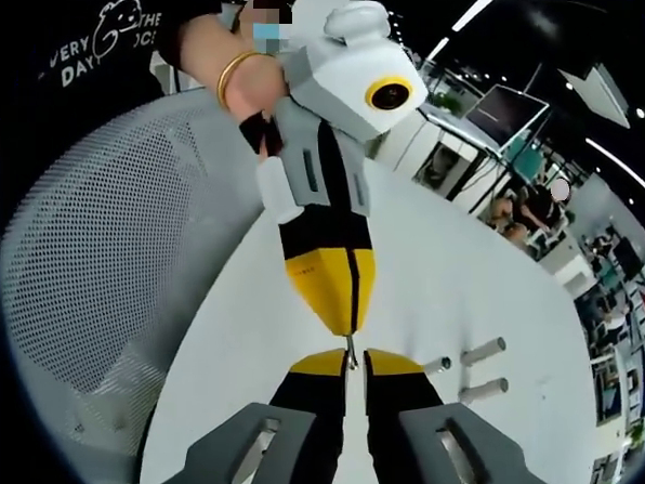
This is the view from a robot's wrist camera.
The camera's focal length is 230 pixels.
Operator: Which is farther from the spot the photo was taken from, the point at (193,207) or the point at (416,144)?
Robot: point at (416,144)
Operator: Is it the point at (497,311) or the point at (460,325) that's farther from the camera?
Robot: point at (497,311)
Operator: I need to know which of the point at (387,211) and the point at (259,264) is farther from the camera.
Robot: point at (387,211)
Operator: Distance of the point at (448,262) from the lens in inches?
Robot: 14.1
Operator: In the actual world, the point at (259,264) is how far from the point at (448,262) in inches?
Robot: 12.2
